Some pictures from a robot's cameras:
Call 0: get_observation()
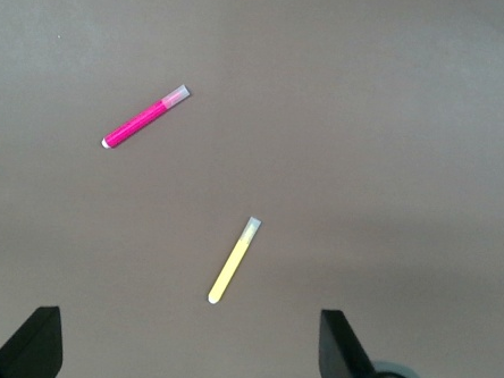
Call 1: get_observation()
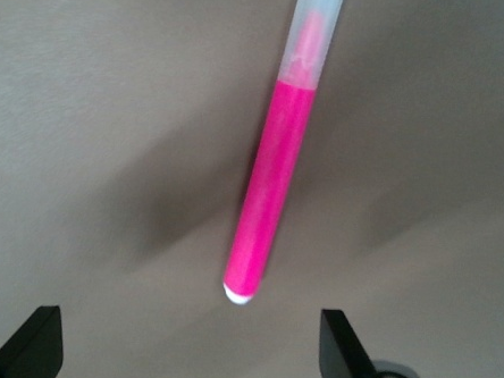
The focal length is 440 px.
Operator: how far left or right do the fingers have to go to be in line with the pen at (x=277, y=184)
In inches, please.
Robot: right 1.3
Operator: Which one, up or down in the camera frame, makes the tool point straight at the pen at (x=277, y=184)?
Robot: up
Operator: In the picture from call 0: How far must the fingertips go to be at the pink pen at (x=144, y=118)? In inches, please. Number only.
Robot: 17.4
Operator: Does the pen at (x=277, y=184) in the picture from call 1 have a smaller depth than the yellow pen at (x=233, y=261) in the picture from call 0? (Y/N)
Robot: Y
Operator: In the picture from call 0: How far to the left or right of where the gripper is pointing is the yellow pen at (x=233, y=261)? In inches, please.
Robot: right 1.1
